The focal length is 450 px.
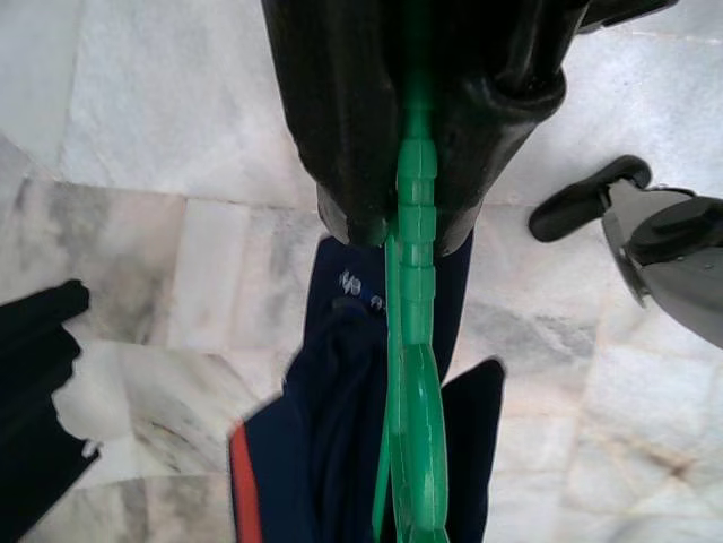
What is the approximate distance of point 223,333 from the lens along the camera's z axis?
84.5cm

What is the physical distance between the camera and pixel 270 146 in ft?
2.357

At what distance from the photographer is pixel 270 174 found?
0.733 m

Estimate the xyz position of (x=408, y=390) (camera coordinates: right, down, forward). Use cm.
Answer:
(0.8, 1.9, 7.6)

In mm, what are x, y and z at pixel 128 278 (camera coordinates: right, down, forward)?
(-428, -2, 824)

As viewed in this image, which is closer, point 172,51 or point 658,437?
point 172,51

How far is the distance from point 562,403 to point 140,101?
2.931 ft

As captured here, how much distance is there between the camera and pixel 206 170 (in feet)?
2.427

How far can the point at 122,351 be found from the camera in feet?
2.892

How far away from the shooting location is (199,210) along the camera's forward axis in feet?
2.507

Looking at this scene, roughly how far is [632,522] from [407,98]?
1.166 metres

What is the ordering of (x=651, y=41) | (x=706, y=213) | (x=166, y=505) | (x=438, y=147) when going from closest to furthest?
(x=438, y=147) → (x=706, y=213) → (x=651, y=41) → (x=166, y=505)

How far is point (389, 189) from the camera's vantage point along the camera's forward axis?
0.072 meters

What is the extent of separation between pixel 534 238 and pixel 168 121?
0.618 meters

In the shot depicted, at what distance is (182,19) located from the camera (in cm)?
67.1

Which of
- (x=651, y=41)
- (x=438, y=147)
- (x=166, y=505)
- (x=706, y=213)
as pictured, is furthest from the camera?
(x=166, y=505)

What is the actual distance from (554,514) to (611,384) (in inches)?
13.22

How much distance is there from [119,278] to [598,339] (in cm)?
86.5

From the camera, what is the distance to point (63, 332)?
760mm

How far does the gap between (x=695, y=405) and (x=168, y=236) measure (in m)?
0.995

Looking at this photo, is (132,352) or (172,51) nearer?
(172,51)

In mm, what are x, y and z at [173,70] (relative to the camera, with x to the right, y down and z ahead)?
(-292, -325, 695)
